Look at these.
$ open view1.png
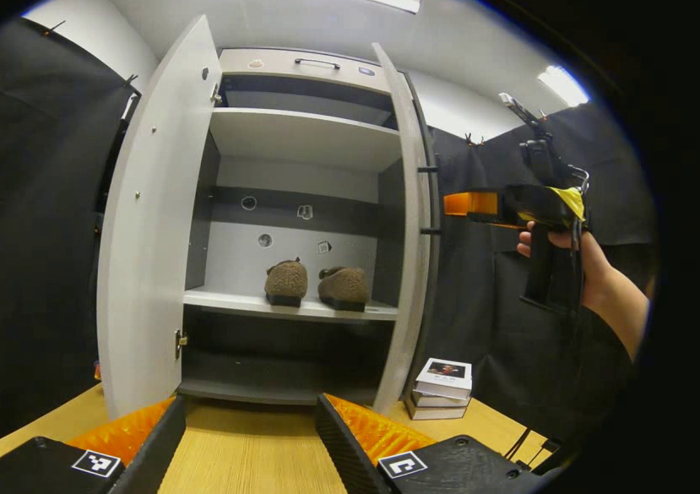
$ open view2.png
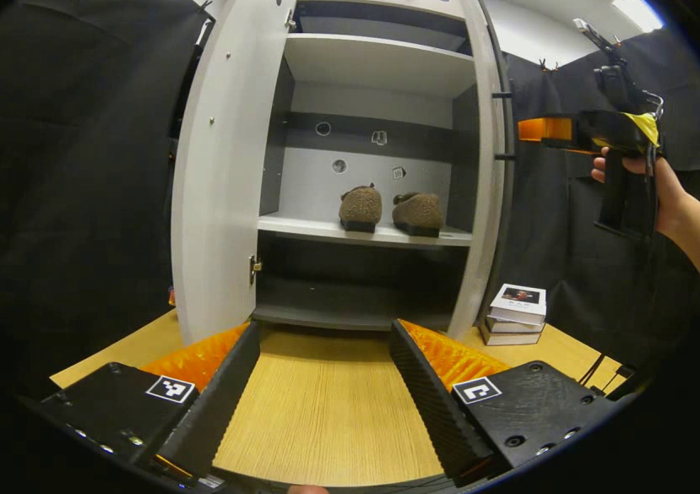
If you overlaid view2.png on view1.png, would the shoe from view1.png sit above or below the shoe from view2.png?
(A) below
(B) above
(A) below
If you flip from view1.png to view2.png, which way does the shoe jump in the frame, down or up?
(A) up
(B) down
(A) up
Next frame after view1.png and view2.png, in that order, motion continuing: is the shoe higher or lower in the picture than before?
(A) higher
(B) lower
(A) higher
